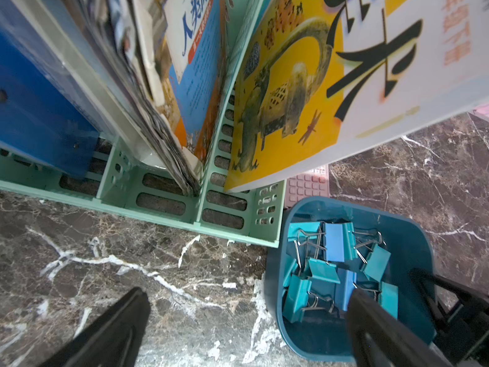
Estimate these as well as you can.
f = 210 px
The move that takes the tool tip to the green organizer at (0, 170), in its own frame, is 19.6 cm left, 2.1 cm up and 8.9 cm forward.
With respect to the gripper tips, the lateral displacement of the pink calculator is 9.7 cm right.
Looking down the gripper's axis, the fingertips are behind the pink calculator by 21.7 cm.
